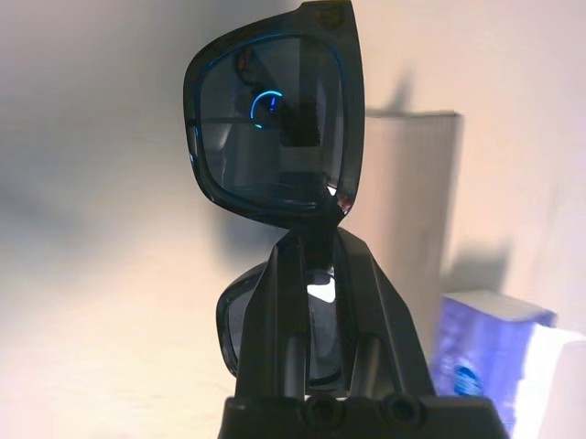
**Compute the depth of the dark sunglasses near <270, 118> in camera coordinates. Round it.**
0.12 m

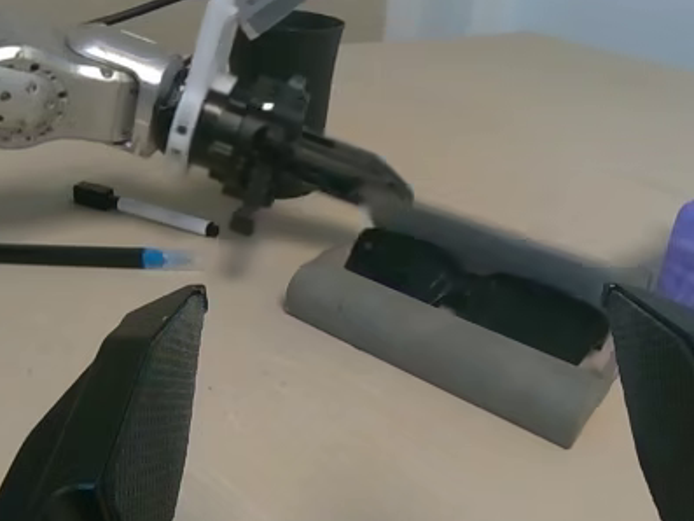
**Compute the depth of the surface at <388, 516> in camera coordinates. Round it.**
0.26 m

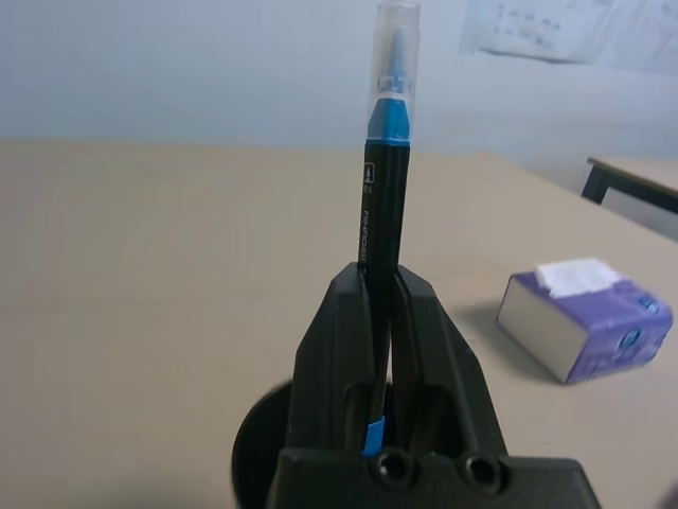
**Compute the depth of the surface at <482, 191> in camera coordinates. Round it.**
0.77 m

